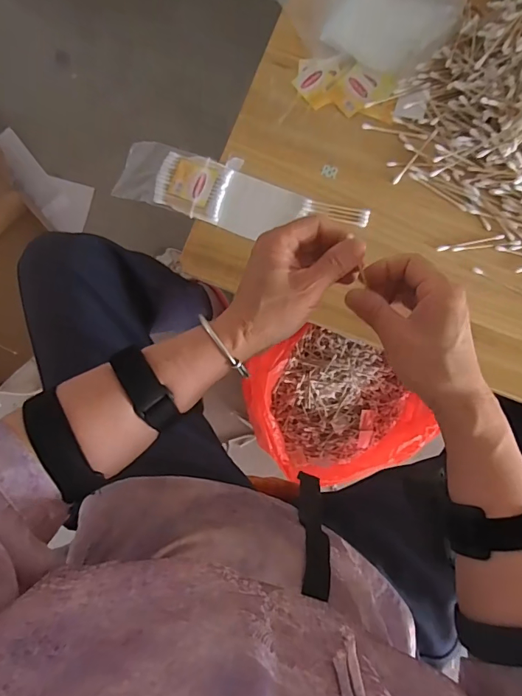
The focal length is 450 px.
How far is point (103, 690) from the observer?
0.615ft

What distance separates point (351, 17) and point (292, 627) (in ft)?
1.877

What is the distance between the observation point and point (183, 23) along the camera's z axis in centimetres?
101.6

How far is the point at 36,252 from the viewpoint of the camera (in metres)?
0.537

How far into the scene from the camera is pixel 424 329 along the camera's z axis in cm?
31.7

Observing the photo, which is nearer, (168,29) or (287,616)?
(287,616)

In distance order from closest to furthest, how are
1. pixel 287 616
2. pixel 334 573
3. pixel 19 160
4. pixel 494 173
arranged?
pixel 287 616
pixel 334 573
pixel 494 173
pixel 19 160

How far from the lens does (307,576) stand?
34.5 cm

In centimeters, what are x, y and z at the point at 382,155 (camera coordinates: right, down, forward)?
(13.2, -20.8, 48.9)

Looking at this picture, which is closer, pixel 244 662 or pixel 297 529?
pixel 244 662

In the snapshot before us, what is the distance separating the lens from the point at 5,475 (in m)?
0.272

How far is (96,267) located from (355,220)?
316 millimetres

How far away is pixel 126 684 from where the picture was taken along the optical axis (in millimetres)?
192

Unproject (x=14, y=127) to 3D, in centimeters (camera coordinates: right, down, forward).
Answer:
(-55.8, -49.8, 102.0)

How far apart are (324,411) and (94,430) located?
0.603 metres

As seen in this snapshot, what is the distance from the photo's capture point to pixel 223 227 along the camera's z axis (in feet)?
1.599

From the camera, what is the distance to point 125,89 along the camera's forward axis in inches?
40.01

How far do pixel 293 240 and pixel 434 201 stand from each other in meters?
0.231

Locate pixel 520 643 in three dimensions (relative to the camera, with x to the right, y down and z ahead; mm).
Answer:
(163, 185, 283)

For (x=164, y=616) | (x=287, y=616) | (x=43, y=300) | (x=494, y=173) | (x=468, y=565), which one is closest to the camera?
(x=164, y=616)

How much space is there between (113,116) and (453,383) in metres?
1.002

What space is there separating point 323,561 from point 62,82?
1.141m
